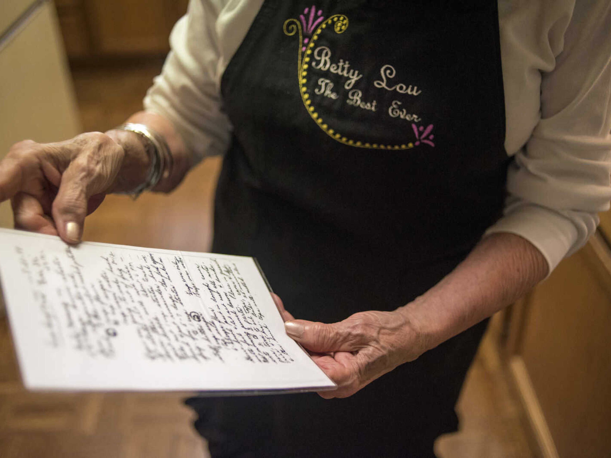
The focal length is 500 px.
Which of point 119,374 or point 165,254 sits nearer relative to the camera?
point 119,374

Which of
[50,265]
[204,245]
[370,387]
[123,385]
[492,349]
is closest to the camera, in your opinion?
[123,385]

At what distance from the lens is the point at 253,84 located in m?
0.57

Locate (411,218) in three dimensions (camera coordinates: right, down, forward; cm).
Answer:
(12, -1, 58)

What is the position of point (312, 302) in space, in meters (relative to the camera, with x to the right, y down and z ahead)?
(0.01, 0.10, 0.65)

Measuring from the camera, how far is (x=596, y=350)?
855mm

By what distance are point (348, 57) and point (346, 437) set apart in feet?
1.56

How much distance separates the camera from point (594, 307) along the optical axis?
0.86 metres

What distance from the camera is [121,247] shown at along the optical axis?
1.50 feet

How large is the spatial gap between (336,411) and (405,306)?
0.60 feet

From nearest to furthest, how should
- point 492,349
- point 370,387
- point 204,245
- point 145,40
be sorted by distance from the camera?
1. point 370,387
2. point 492,349
3. point 204,245
4. point 145,40

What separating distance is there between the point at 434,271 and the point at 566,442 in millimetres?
630

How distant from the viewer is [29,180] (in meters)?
0.45

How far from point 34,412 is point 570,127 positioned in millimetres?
1277

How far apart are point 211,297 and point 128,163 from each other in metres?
0.22

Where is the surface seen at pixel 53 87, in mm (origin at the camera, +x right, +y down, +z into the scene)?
(-780, -440, 1530)

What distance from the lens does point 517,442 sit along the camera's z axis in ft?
3.87

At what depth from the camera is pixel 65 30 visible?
259 cm

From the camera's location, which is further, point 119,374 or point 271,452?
point 271,452

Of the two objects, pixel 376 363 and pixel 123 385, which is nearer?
pixel 123 385

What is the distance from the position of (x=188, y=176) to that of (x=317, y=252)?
4.89 ft

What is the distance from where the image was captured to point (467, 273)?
574 mm

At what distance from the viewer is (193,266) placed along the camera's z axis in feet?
1.62
